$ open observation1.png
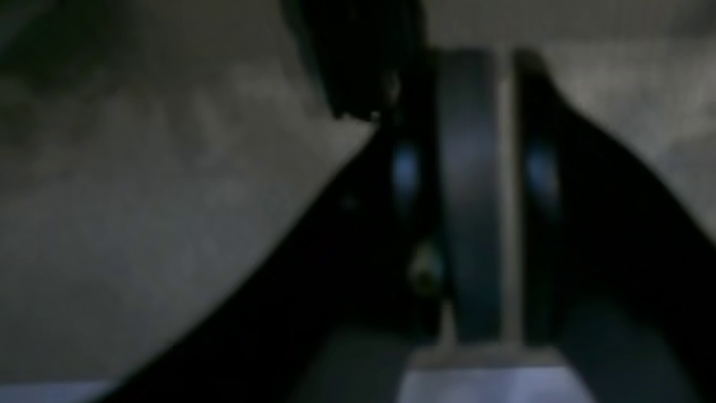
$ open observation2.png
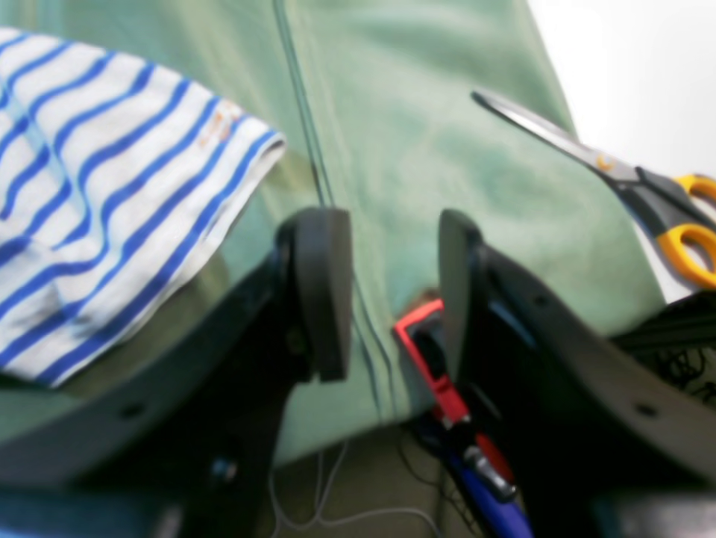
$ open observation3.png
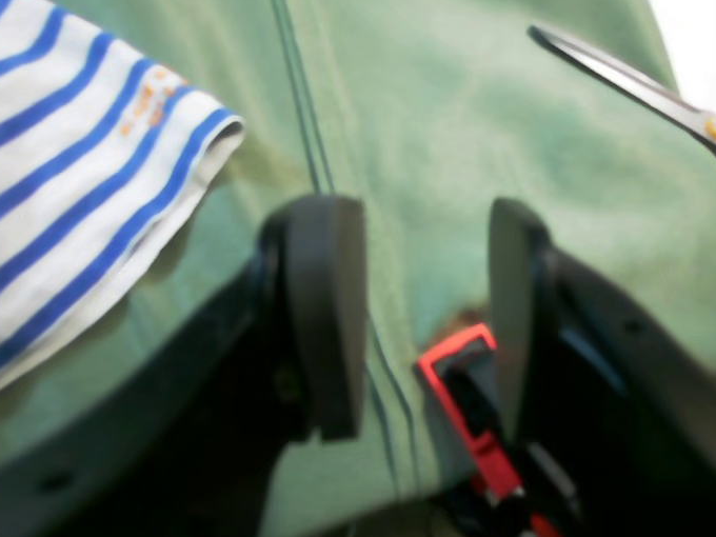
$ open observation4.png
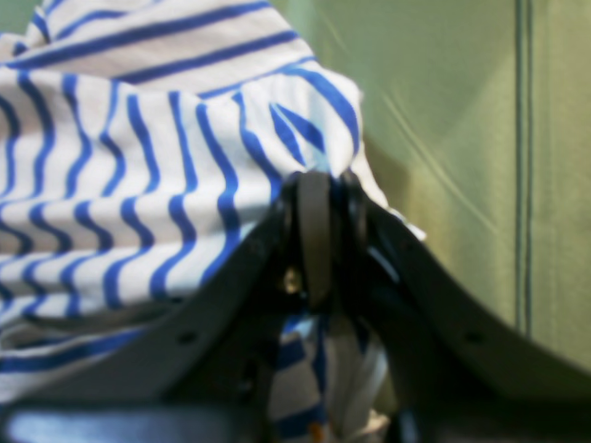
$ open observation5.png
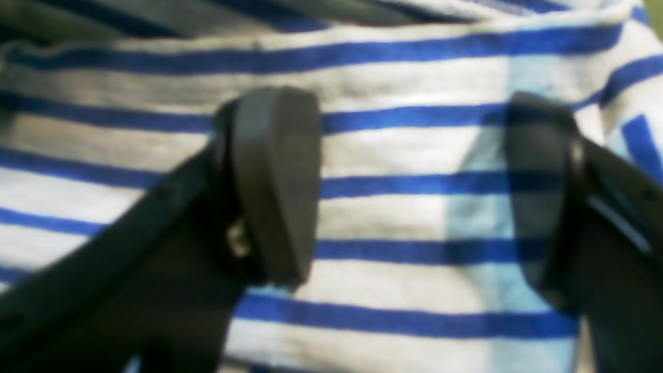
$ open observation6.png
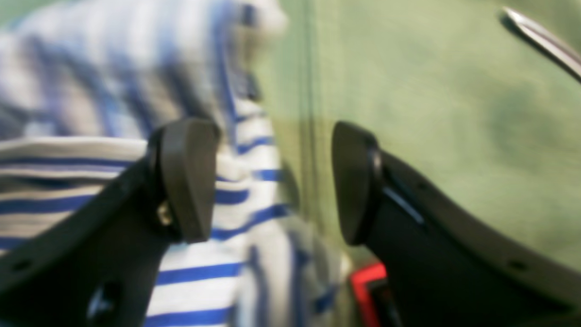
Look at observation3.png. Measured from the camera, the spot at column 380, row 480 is 196 mm away.
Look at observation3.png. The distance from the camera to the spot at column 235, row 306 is 88 mm.
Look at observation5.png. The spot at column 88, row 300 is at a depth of 64 mm.
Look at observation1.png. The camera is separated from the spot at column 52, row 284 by 1132 mm.
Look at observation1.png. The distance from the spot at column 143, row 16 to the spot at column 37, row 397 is 818 mm.
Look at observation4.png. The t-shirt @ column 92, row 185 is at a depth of 157 mm.
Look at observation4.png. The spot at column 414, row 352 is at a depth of 67 mm.
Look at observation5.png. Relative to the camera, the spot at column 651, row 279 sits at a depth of 61 mm.
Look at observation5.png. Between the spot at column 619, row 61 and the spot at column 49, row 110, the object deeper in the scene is the spot at column 49, row 110.
